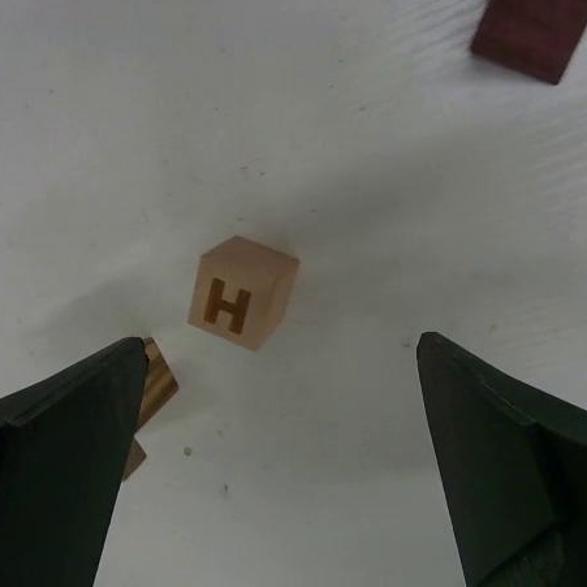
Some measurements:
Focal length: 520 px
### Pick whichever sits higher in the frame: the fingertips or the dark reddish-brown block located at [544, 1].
the dark reddish-brown block located at [544, 1]

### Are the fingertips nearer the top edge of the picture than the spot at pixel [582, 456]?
yes

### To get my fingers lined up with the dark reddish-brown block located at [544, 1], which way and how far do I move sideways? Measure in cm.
right 7.2

